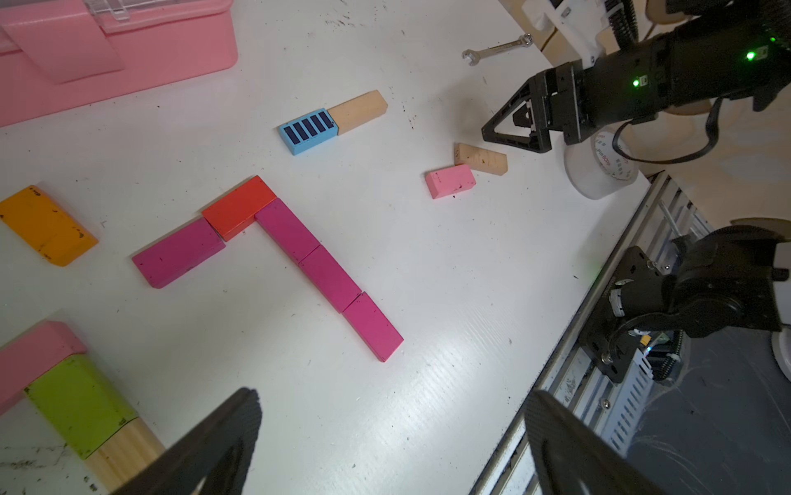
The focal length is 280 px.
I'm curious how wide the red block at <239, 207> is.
1.3in.
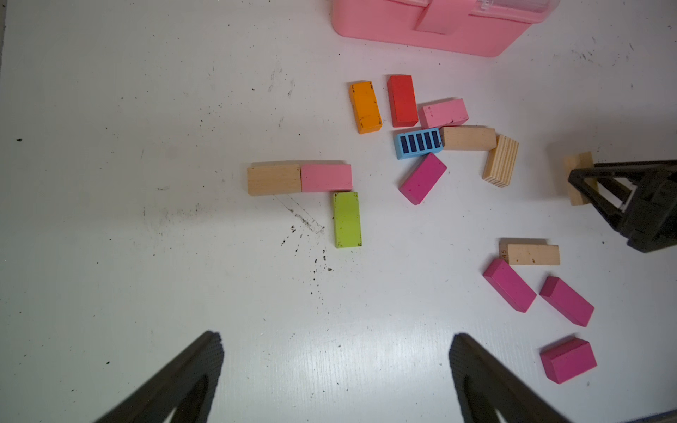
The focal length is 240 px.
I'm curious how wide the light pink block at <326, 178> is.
1.2in.
